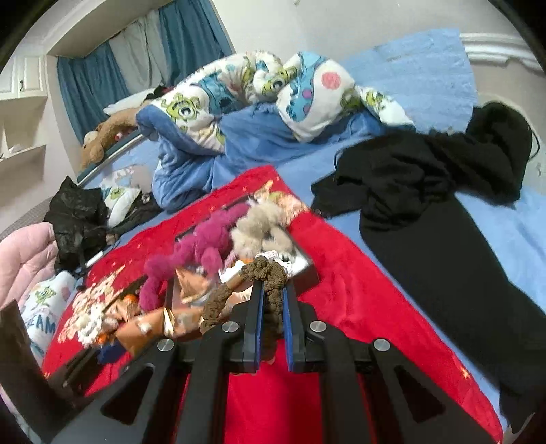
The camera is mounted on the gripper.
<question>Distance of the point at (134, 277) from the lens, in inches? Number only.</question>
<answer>18.8</answer>
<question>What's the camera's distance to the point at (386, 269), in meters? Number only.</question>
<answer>0.222</answer>
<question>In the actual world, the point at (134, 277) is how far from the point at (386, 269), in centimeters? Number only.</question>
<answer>58.0</answer>
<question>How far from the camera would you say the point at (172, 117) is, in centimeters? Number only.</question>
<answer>70.2</answer>
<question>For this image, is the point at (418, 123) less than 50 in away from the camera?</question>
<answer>Yes</answer>
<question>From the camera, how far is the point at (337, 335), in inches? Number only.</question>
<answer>2.8</answer>
